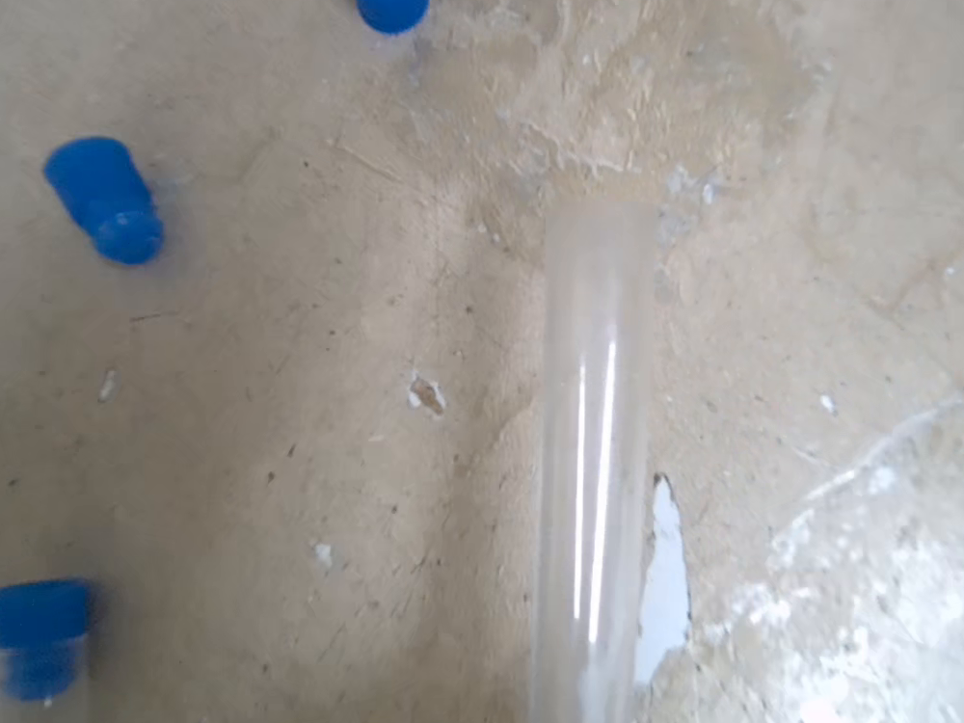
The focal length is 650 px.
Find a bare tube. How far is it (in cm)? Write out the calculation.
Position in the image: (599, 245)
Endpoints: (534, 617), (635, 621)
Apparent size = √((635 - 534)² + (621 - 617)²) = 101 px
Actual size ≈ 2.1 cm
Depth = focal length × actual size / apparent size = 650 × 2.1 / 101 = 13.5 cm
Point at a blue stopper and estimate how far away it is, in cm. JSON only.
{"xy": [91, 173], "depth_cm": 13.0}
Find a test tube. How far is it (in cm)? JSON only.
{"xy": [33, 614], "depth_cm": 12.6}
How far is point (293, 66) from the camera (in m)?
0.14
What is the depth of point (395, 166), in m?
0.14
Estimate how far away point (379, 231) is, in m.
0.14
